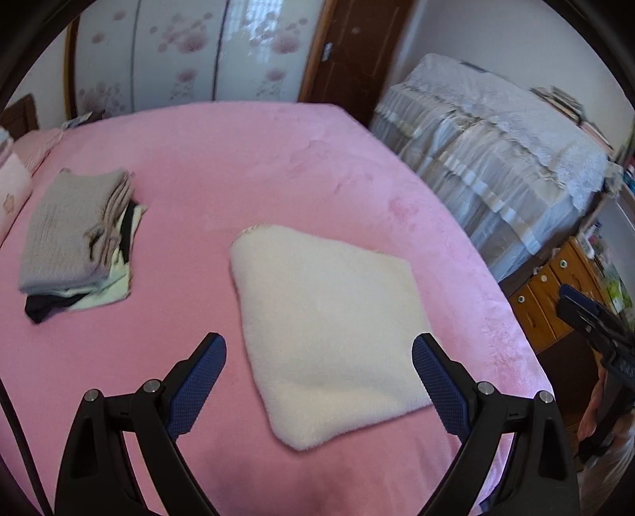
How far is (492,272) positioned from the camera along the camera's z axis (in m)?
0.94

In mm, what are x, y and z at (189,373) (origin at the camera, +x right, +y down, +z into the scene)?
(-45, 37, 74)

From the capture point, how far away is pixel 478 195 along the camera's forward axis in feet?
3.18

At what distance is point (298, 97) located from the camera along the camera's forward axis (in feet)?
5.43

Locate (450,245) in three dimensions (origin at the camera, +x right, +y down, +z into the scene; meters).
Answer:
(0.354, -0.064, 0.574)

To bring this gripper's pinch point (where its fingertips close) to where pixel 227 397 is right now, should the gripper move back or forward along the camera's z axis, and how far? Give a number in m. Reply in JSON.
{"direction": "forward", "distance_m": 0.132}

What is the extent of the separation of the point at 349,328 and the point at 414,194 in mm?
528

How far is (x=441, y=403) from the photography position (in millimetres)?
74

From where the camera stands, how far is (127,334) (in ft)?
0.90

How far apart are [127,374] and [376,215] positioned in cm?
59.6

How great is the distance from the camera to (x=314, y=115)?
3.413ft

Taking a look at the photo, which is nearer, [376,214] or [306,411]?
[306,411]

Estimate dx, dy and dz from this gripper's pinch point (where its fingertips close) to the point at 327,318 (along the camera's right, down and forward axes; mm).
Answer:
(18, 39, 230)

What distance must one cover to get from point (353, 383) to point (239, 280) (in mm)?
228

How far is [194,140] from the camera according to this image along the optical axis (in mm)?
683

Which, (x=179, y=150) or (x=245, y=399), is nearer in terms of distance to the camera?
(x=245, y=399)

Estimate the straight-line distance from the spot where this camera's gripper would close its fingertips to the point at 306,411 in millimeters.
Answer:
202

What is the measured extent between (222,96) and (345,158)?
1.46 metres

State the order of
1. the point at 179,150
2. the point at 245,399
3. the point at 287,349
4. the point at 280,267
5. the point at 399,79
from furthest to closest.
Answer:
the point at 399,79 > the point at 179,150 > the point at 280,267 > the point at 287,349 > the point at 245,399

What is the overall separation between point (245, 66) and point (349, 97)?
1359mm

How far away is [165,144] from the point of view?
0.65 metres

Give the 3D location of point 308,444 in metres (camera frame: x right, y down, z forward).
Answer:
(-0.008, 0.211, 0.240)

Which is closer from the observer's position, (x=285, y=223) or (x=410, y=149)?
(x=285, y=223)

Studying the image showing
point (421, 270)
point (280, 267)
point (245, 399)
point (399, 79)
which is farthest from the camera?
point (399, 79)

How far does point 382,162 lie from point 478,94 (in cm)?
96.9

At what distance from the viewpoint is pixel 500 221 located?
89.4cm

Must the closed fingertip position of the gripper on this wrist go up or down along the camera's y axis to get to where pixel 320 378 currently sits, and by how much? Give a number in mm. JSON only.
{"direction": "down", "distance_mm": 110}
